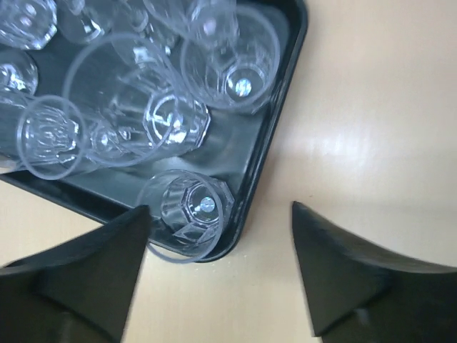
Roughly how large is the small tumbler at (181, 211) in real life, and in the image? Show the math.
Physical size ≈ 8.6 cm
Edges: (166, 260), (194, 173)
Size in pixels = sqrt((194 - 166)^2 + (260 - 173)^2) = 91 px
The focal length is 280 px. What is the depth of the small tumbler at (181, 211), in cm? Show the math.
Distance = focal length * physical size / size in pixels = 280 * 8.6 / 91 = 26.5 cm
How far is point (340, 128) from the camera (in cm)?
22.8
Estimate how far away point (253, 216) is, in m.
0.248
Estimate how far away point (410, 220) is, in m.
0.218
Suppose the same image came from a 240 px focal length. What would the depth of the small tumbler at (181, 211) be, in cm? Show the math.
Distance = focal length * physical size / size in pixels = 240 * 8.6 / 91 = 22.7 cm
